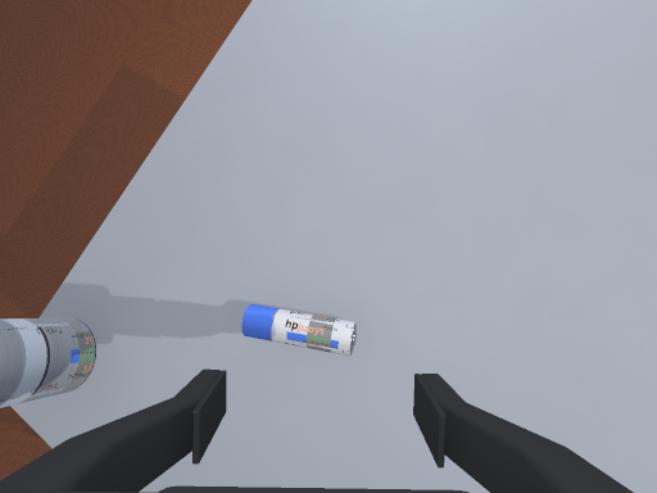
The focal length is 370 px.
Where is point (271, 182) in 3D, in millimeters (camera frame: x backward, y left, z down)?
(-270, 41, -46)

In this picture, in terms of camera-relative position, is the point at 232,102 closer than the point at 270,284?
No

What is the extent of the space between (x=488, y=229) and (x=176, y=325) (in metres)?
0.222

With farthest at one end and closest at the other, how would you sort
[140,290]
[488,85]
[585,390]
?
[140,290] > [488,85] > [585,390]

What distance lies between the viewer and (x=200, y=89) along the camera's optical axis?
0.296m

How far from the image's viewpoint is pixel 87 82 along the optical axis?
1.524 metres

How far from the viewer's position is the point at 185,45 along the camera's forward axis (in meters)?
1.463

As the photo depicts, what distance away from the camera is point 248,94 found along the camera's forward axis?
11.29 inches

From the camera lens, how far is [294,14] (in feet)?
0.957

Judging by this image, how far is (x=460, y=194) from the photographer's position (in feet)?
0.796

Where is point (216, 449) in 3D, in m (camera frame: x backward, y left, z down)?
(-0.244, 0.074, 0.133)

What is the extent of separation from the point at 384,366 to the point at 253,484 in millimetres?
112

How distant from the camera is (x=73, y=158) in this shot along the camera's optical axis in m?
1.470

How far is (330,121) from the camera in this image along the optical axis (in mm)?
270

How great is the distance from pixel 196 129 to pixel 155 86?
1403 millimetres

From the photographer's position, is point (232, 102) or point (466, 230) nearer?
point (466, 230)

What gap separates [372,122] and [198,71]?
1.409 m

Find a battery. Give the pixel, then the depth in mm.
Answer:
(299, 329), 226 mm
